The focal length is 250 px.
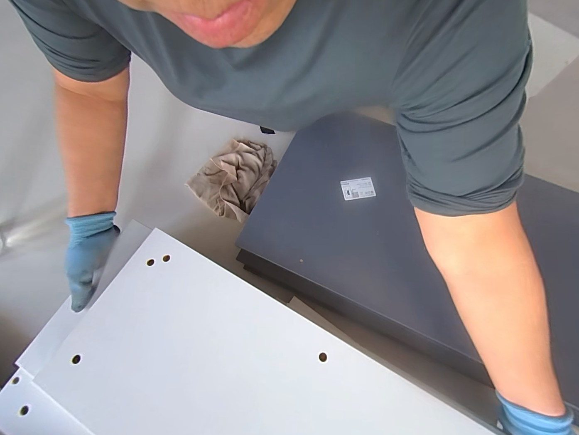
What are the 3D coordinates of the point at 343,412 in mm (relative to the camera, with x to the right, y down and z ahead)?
(92, 335, 434)

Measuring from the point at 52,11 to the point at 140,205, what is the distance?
1.233 ft

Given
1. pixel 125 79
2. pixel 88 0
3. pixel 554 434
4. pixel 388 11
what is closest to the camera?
pixel 388 11

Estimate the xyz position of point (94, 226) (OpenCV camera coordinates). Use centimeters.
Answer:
(-30.4, 1.5, 39.3)

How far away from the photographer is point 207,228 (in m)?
0.541

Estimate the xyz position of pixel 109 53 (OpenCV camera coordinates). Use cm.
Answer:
(-21.3, -19.4, 29.9)

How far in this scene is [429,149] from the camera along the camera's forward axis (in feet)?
0.726

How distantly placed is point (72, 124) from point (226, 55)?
0.283m

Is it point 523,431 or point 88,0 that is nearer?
point 88,0

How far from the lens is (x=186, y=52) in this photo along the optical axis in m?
0.254

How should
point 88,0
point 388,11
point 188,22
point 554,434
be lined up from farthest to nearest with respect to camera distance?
1. point 554,434
2. point 88,0
3. point 388,11
4. point 188,22

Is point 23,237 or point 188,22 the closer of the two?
point 188,22

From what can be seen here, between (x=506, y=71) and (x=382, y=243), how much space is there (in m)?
0.312

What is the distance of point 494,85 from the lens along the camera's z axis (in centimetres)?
16.2

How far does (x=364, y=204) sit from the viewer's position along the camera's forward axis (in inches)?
18.37

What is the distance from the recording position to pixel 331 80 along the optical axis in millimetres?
228

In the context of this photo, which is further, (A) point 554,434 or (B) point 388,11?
(A) point 554,434

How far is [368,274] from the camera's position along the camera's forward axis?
0.424m

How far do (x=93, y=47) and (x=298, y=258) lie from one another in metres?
0.382

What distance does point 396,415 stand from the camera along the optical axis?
1.364 feet

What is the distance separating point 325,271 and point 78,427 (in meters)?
0.465

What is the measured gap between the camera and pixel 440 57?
160 mm

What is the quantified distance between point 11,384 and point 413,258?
64.2 cm
